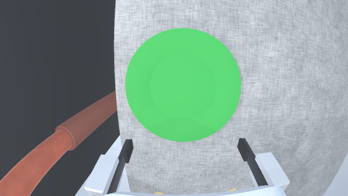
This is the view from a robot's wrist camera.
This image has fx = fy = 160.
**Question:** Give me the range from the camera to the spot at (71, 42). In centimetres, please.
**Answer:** 58 centimetres

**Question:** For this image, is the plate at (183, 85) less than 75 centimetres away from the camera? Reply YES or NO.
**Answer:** YES

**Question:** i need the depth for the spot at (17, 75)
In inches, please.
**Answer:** 13 inches

